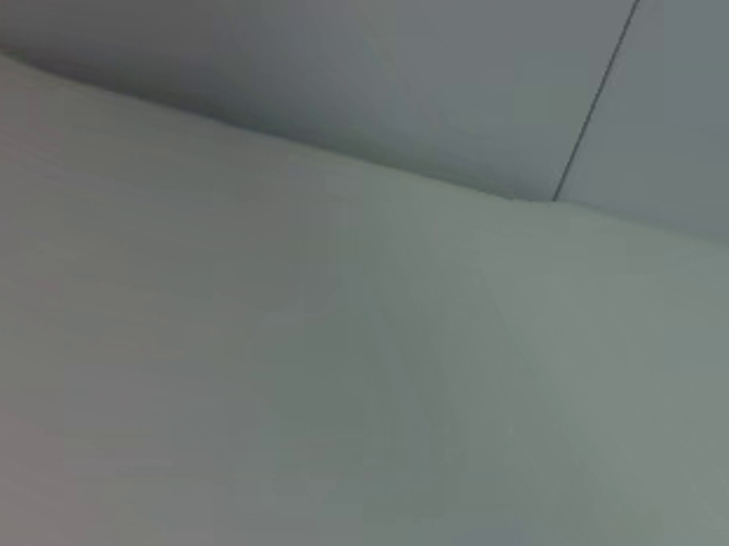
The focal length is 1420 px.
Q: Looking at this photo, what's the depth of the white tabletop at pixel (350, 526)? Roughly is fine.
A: approximately 19 in
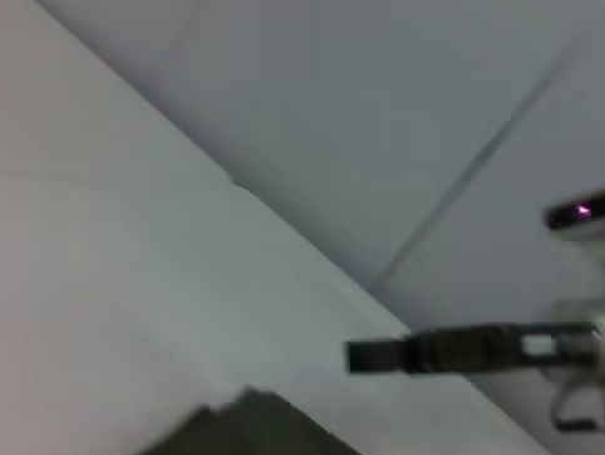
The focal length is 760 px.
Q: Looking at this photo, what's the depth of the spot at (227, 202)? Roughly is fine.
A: approximately 32 in
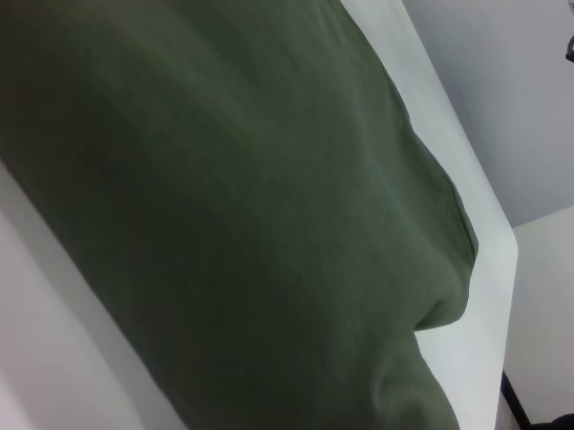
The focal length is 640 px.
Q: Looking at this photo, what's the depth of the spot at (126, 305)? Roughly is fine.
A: approximately 7 in
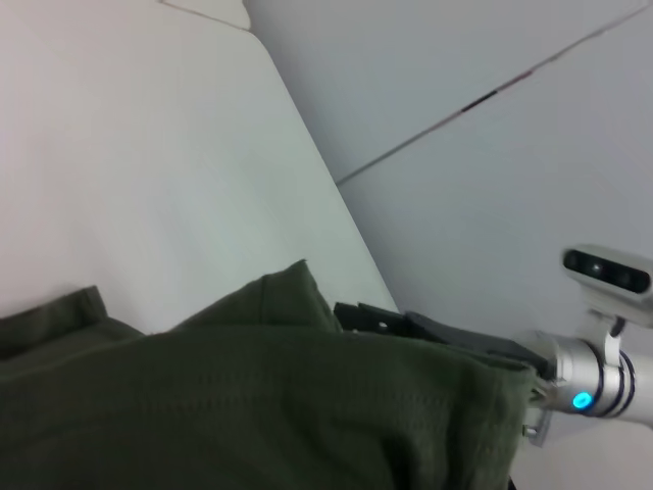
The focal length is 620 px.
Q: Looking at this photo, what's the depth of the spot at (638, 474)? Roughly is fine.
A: approximately 29 in
